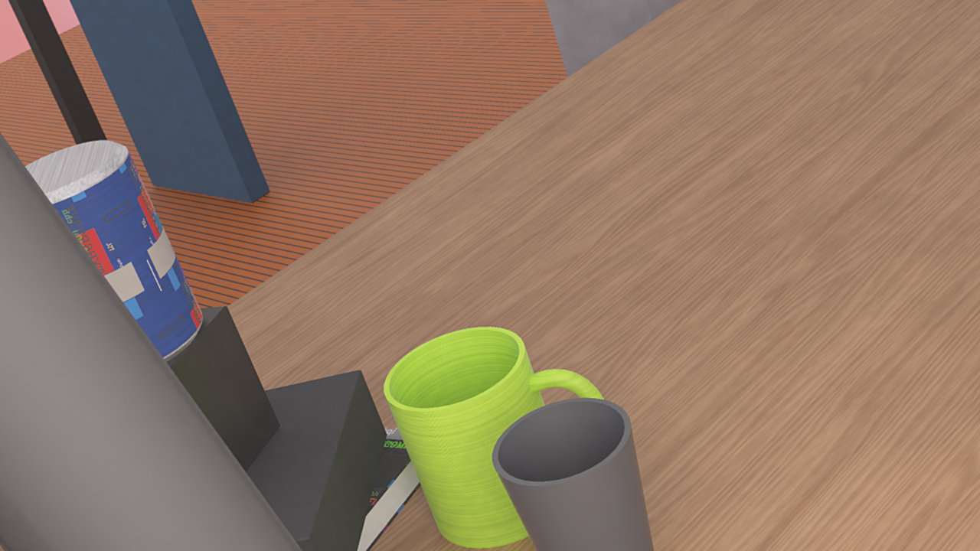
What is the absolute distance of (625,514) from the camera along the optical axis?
0.653 meters

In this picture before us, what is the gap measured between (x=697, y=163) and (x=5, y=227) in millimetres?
828

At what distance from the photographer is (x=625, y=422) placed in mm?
658

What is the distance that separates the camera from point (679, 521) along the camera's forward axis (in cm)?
74.8

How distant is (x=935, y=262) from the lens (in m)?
0.897

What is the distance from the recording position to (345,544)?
76.1 cm

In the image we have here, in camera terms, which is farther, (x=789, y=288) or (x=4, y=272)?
(x=789, y=288)

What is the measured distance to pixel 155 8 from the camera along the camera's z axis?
294.5cm

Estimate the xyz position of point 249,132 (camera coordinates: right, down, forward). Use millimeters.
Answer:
(-611, -363, 3563)

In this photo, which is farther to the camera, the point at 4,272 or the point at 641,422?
the point at 641,422

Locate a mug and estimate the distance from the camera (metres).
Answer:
[468, 425], 0.740 metres

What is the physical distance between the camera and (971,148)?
3.336ft

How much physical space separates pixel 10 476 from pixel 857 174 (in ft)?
2.559

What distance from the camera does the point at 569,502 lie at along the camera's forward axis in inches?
25.09

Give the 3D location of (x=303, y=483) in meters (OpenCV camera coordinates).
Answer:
(-0.101, 0.113, 0.759)

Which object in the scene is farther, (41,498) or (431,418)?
(431,418)

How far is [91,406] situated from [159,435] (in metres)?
0.024

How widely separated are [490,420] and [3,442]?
390mm
